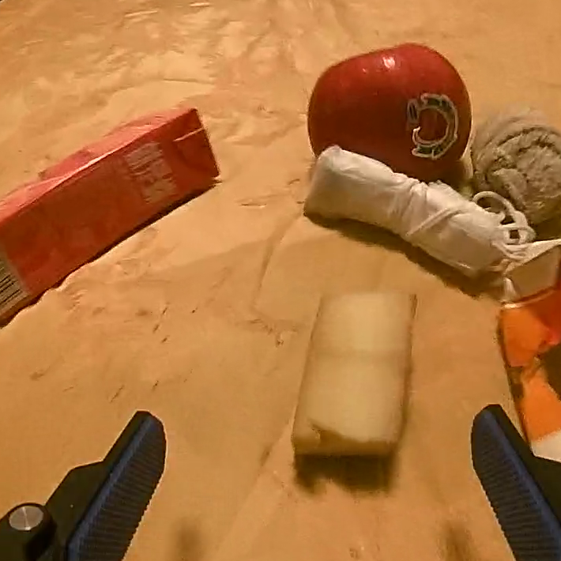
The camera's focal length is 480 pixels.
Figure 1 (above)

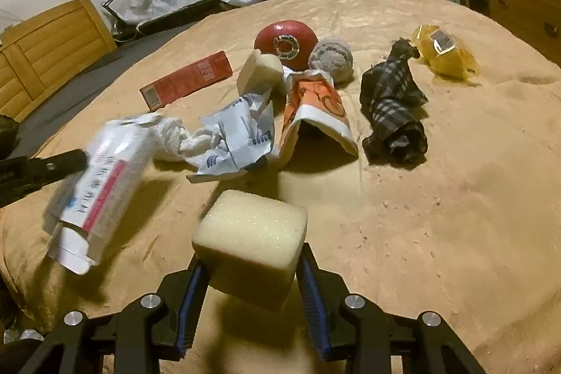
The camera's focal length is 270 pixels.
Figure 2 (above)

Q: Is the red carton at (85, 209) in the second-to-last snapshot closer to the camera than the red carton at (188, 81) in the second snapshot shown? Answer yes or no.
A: Yes.
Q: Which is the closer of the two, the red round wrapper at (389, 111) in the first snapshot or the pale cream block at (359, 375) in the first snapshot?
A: The pale cream block.
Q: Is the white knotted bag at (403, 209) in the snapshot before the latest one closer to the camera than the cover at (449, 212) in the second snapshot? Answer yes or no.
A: No.
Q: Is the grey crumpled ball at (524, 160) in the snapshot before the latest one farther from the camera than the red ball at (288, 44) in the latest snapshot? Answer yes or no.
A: No.
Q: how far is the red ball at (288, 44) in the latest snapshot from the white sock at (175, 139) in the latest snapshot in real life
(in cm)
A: 17.1 centimetres.
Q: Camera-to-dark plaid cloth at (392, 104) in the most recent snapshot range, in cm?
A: 17.6 centimetres.
